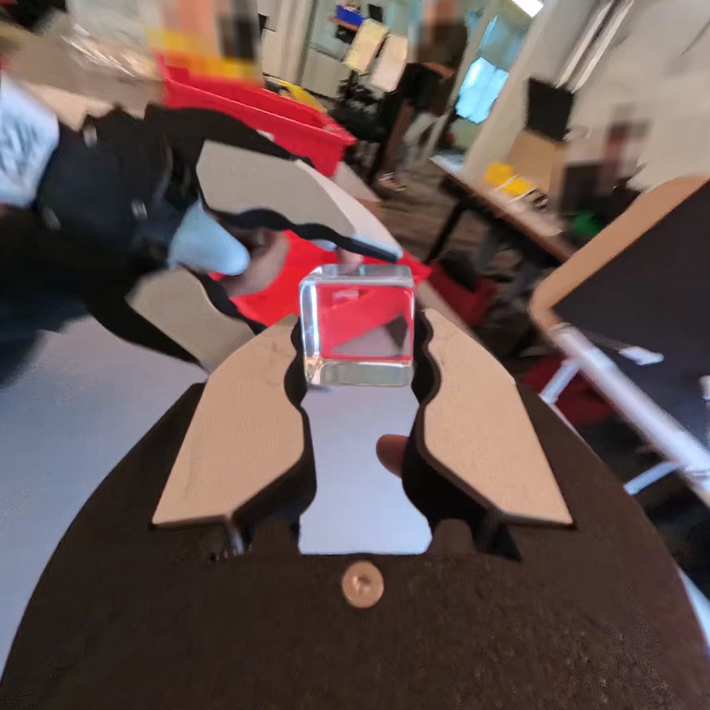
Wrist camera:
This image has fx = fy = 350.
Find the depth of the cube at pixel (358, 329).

122 mm

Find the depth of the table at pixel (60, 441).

293 mm

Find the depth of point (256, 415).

84 mm

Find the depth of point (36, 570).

236 mm

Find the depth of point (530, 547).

58 mm

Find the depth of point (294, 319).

121 mm

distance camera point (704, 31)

3131 mm

